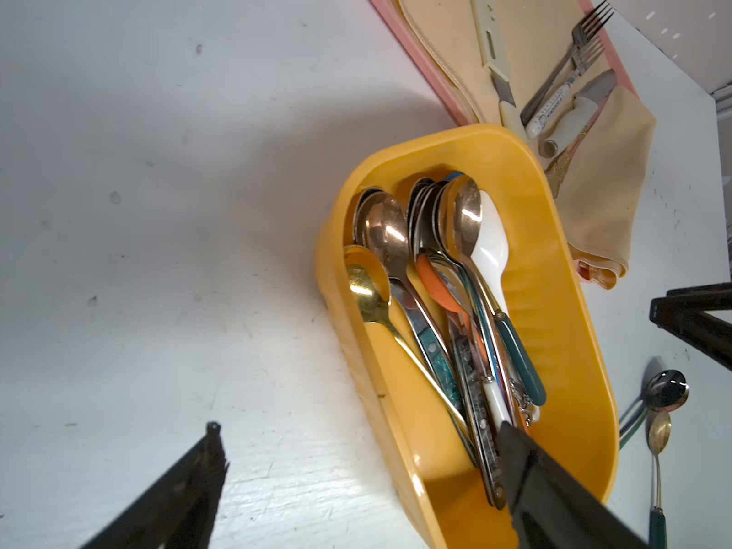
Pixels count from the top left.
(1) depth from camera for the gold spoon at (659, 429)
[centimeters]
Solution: ~37.3 cm
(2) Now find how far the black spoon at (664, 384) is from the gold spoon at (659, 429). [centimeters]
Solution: ~5.2 cm
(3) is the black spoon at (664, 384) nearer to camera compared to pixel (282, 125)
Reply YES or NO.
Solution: NO
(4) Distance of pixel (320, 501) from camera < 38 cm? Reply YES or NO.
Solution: YES
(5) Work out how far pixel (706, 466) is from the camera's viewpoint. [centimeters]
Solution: ~43.9 cm
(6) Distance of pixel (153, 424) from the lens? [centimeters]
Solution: ~15.3 cm
